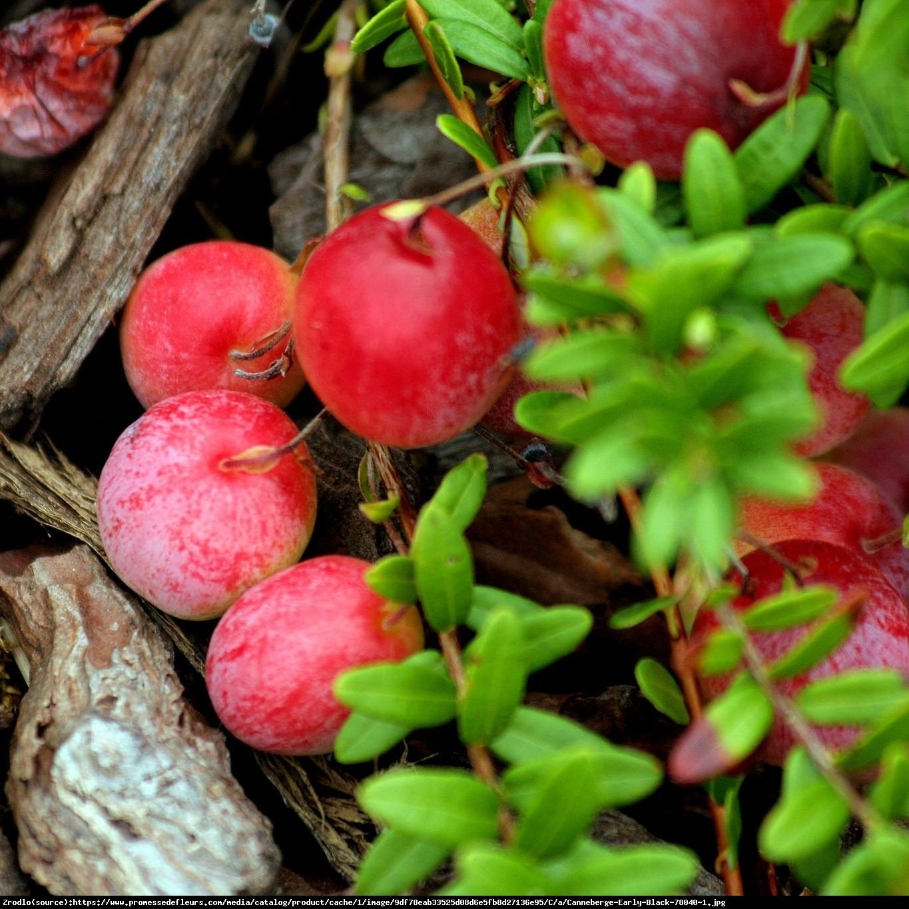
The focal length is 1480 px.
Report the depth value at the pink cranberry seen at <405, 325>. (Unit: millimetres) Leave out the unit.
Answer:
102
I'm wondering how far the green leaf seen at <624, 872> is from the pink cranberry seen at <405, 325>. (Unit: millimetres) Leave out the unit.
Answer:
39
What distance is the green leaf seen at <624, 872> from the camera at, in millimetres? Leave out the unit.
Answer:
88
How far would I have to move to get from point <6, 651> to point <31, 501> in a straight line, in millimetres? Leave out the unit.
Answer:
14
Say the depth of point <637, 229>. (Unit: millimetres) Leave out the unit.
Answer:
92
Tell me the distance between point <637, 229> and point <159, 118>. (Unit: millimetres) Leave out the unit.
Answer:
68
